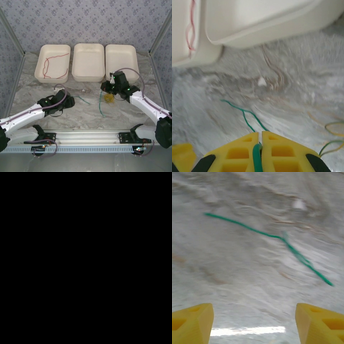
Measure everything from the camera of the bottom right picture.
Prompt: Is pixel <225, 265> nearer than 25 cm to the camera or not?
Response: Yes

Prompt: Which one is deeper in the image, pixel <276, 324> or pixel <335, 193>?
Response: Probably pixel <335, 193>.

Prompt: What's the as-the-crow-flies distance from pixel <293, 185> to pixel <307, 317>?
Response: Roughly 20.7 cm.

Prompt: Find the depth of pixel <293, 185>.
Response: Close to 22.0 cm.

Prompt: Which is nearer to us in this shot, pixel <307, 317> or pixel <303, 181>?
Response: Going with pixel <307, 317>.

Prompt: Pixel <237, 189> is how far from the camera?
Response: 18.8 cm or so.

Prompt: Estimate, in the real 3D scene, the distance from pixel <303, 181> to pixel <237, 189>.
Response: approx 11.3 cm

